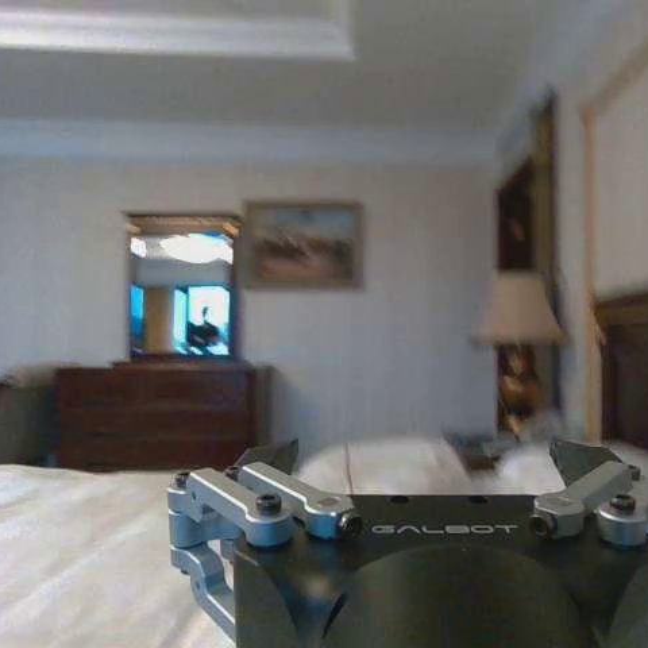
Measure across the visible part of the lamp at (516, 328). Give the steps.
Real span: about 60.7 cm
Opposite edges: (498, 273), (540, 402)
Apparent span = sqrt((540 - 498)^2 + (402 - 273)^2) = 136 px
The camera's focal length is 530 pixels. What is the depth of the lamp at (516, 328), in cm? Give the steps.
Distance = focal length * real span / apparent span = 530 * 60.7 / 136 = 236.6 cm
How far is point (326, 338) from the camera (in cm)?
363.7
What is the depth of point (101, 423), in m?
3.05
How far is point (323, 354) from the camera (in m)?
3.63
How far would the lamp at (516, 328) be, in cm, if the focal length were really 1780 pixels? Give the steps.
Distance = focal length * real span / apparent span = 1780 * 60.7 / 136 = 794.5 cm
